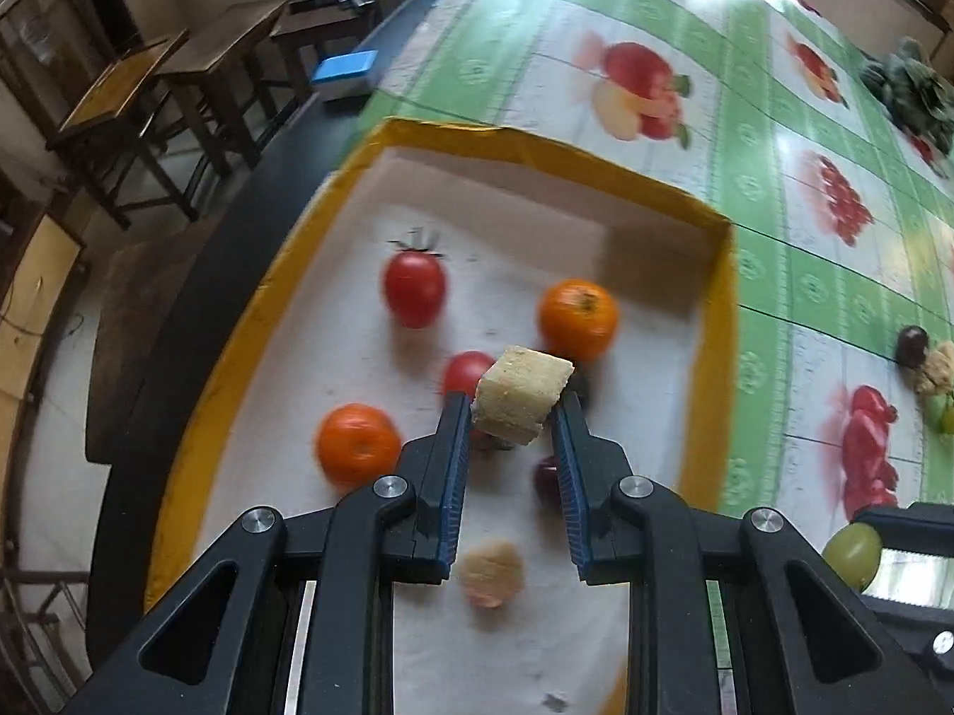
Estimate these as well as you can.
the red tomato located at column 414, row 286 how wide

About 26 mm

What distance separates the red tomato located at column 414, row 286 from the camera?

About 176 mm

